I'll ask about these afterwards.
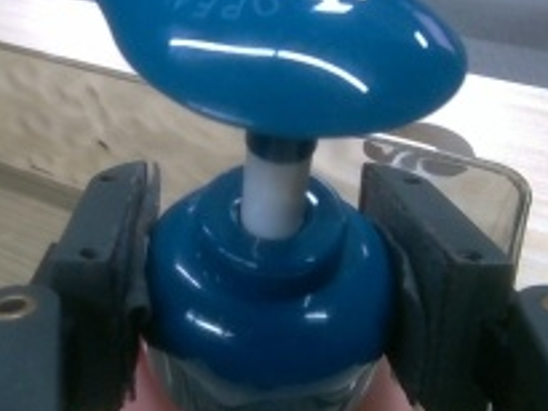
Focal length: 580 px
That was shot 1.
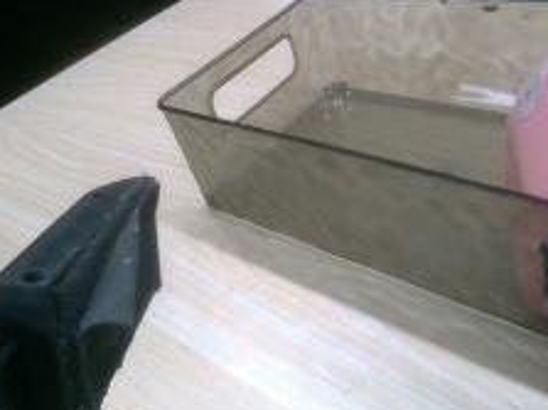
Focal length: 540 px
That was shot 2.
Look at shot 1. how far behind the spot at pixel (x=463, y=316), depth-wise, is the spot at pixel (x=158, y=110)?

About 154mm.

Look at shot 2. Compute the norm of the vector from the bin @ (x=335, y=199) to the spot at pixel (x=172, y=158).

The distance is about 183mm.

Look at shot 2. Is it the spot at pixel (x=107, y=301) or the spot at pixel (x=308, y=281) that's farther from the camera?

The spot at pixel (x=308, y=281), it's more distant.

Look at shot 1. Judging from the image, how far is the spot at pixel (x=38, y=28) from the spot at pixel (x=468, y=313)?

Roughly 399mm.

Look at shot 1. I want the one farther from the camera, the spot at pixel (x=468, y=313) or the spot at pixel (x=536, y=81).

The spot at pixel (x=536, y=81) is the more distant one.

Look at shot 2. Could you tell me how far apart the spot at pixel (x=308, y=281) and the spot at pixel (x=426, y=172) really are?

Somewhere around 102mm.

